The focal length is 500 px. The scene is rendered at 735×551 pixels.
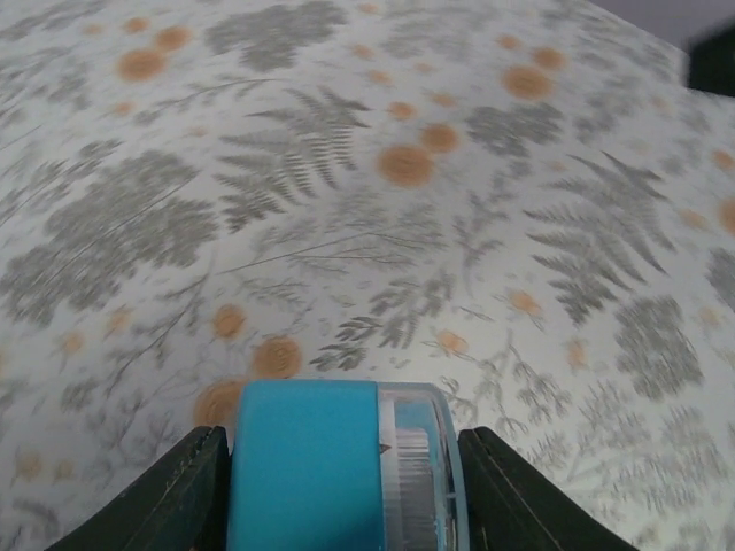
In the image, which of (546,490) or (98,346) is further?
(98,346)

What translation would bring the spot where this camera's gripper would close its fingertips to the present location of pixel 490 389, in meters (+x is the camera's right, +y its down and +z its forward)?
(0.076, 0.033, 0.201)

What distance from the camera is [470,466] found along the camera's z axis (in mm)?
84

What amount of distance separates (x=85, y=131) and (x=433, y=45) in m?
0.301

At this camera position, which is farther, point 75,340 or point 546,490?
point 75,340

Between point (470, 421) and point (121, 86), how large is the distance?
0.365 meters

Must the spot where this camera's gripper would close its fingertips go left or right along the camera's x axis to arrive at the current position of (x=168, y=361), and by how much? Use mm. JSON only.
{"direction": "left", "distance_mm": 113}

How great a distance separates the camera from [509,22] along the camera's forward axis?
1.542ft

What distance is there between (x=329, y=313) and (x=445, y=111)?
202mm

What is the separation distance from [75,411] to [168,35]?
32.8 centimetres

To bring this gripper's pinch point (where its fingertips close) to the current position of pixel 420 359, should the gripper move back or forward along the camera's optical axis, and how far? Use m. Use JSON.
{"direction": "forward", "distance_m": 0.206}

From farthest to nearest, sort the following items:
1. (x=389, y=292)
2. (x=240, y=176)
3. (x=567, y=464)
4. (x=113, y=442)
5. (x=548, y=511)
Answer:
(x=240, y=176) → (x=389, y=292) → (x=567, y=464) → (x=113, y=442) → (x=548, y=511)

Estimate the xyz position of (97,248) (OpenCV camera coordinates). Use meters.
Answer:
(-0.178, -0.018, 0.315)

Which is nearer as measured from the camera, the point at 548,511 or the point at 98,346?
the point at 548,511

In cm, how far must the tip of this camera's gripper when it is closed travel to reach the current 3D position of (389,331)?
21.3

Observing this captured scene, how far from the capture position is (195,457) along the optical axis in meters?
0.077

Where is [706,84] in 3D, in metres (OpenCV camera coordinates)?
(0.111, -0.063, 0.169)

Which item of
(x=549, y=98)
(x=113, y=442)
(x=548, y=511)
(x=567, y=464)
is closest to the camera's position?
(x=548, y=511)

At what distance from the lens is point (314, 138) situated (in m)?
0.379

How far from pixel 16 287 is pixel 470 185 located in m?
0.313

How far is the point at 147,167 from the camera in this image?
351 mm

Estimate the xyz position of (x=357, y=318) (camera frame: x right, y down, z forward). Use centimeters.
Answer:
(-0.7, 2.7, 30.9)

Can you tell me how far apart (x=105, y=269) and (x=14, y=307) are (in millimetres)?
57

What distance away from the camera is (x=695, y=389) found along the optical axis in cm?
30.8

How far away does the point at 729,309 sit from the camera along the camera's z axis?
1.110 ft

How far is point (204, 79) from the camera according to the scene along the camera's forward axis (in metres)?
0.400

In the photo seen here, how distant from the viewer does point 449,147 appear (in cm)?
38.6
